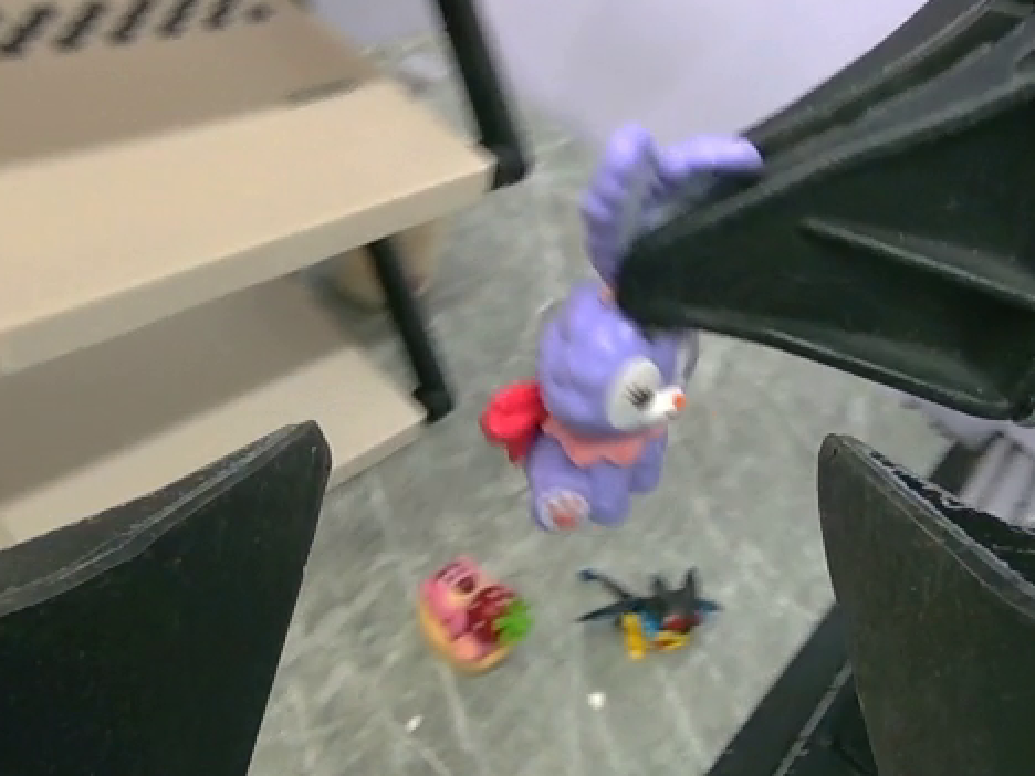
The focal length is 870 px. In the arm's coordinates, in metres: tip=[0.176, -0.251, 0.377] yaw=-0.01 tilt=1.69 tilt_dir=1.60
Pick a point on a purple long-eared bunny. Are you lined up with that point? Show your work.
Purple long-eared bunny: pixel (584, 427)
Where the gripper would land if it went straight down: below the picture
Offset right in the picture ≈ 0.005 m
Offset up in the picture ≈ 0.014 m
Picture right, in the arm's axes = (cos(yaw), sin(yaw)) = (cos(-0.01), sin(-0.01)) = (1.000, -0.010)
Picture up, in the arm's axes = (-sin(yaw), cos(yaw)) = (0.010, 1.000)
Move = offset right × picture right + offset up × picture up = 0.005 × (1.000, -0.010) + 0.014 × (0.010, 1.000) = (0.005, 0.014) m
New position = tip + move = (0.176, -0.251) + (0.005, 0.014) = (0.181, -0.237) m
Length of the move = √(0.005² + 0.014²) = 0.015 m
Lined up (within 0.02 m)? 0.015 < 0.02, so yes
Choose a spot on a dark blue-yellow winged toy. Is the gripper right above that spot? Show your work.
Dark blue-yellow winged toy: pixel (662, 617)
Where the gripper would land if it went straight down: below the picture
Offset right in the picture ≈ 0.145 m
Offset up in the picture ≈ 0.160 m
Picture right, in the arm's axes = (cos(yaw), sin(yaw)) = (cos(-0.01), sin(-0.01)) = (1.000, -0.010)
Picture up, in the arm's axes = (-sin(yaw), cos(yaw)) = (0.010, 1.000)
Move = offset right × picture right + offset up × picture up = 0.145 × (1.000, -0.010) + 0.160 × (0.010, 1.000) = (0.147, 0.159) m
New position = tip + move = (0.176, -0.251) + (0.147, 0.159) = (0.323, -0.092) m
Length of the move = √(0.147² + 0.159²) = 0.217 m
Lined up (within 0.02 m)? 0.217 ≥ 0.02, so no
